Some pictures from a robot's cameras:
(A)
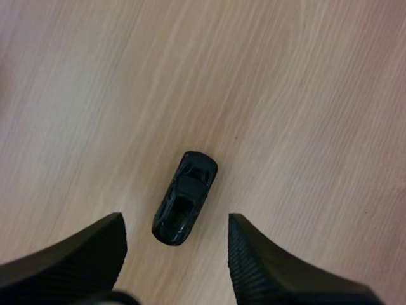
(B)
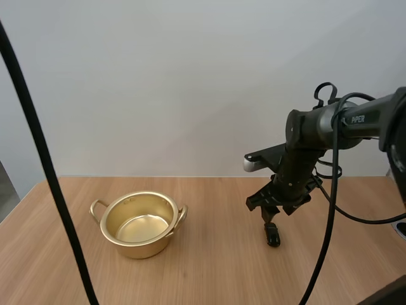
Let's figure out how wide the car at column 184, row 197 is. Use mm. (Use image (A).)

30 mm wide.

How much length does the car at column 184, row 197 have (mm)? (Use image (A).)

74 mm end to end.

